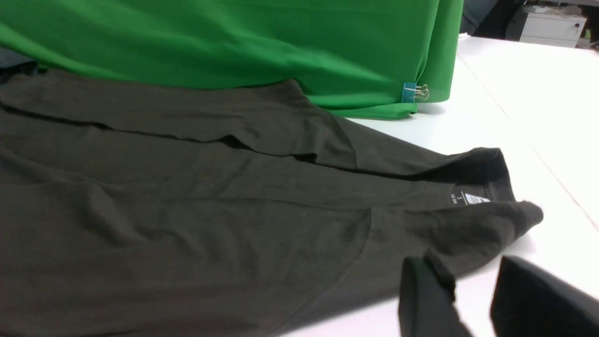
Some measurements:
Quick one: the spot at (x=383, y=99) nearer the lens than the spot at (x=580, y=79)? Yes.
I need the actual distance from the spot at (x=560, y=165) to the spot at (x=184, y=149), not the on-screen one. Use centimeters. Approx. 48.8 cm.
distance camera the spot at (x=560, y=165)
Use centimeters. Approx. 56.5 cm.
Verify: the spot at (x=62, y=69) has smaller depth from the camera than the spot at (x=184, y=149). No.
